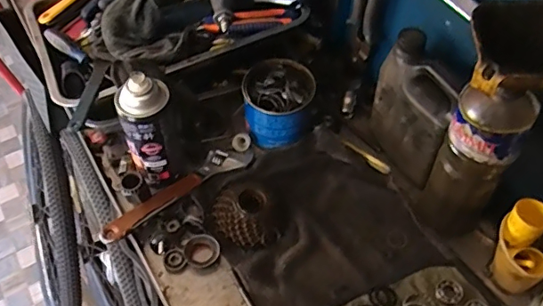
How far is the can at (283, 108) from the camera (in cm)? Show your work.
Opposite edges: (278, 58), (278, 147)
Real span ≈ 13.0 cm
Apparent span = 147 - 58 = 89 px
Focal length ≈ 500 px
Distance from the camera = focal length · real span / apparent span = 500 · 13.0 / 89 = 73.0 cm
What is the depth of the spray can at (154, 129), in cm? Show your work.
Opposite edges: (134, 72), (181, 176)
Real span ≈ 14.5 cm
Apparent span = √((181 - 134)² + (176 - 72)²) = 114 px
Distance from the camera = focal length · real span / apparent span = 500 · 14.5 / 114 = 63.6 cm
